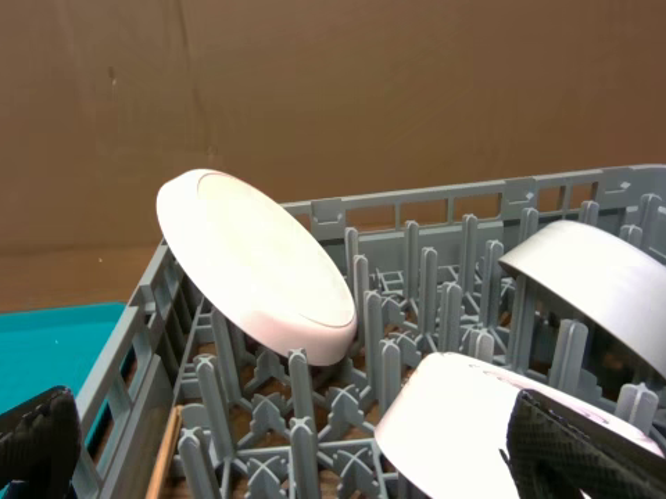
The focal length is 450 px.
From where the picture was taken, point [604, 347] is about 29.7 cm away.
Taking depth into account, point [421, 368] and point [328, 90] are 41.9 cm apart.
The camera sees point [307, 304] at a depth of 29.6 cm.
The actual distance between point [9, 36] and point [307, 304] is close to 51.4 cm.
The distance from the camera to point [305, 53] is 53.0 cm.
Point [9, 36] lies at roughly 50.0 cm from the camera.
